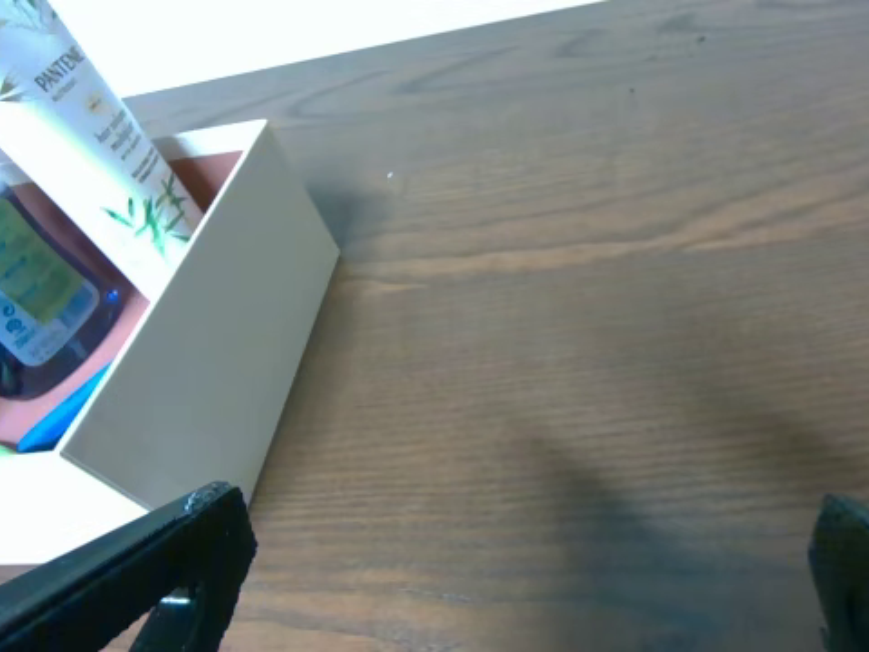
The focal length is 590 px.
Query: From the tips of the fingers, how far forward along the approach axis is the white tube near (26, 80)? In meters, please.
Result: 0.173 meters
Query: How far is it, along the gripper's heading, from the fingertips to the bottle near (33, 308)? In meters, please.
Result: 0.211 meters
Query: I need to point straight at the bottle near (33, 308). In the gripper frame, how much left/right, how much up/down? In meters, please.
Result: 0.262 meters to the left, 0.050 meters down
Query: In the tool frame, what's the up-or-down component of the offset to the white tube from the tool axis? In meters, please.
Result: 0.063 meters up
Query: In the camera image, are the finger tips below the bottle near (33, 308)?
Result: yes
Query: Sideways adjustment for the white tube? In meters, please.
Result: 0.195 meters to the left
